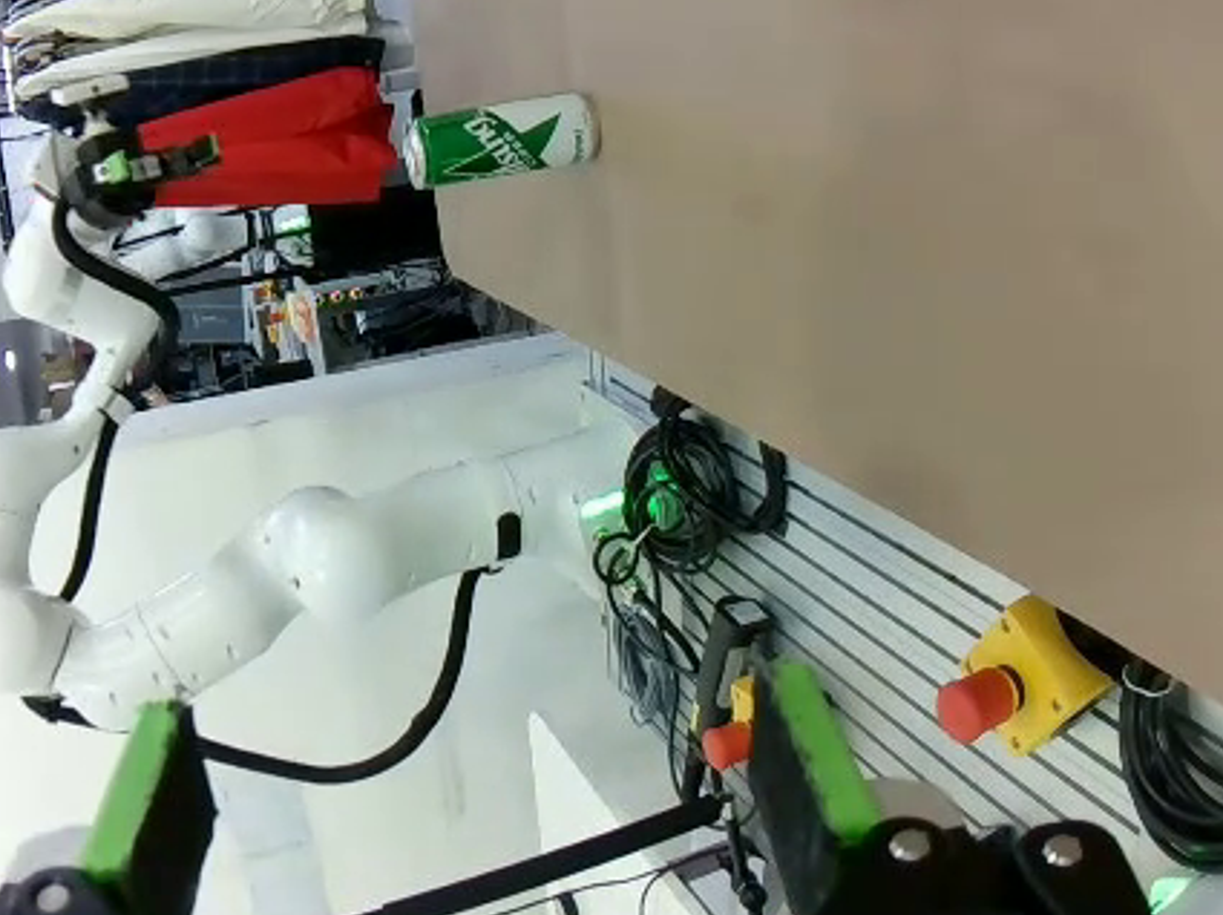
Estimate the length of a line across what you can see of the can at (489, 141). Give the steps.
Actual size ~ 13.9 cm
Edge pixels: (404, 156), (594, 124)
Apparent size = sqrt((594 - 404)**2 + (156 - 124)**2) = 193 px
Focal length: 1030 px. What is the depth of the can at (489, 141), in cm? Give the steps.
Depth = focal length * actual size / apparent size = 1030 * 13.9 / 193 = 74.2 cm
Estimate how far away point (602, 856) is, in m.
0.72
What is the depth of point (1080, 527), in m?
0.38
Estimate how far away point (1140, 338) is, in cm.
33.0
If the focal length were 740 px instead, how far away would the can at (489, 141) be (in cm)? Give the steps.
Depth = focal length * actual size / apparent size = 740 * 13.9 / 193 = 53.3 cm
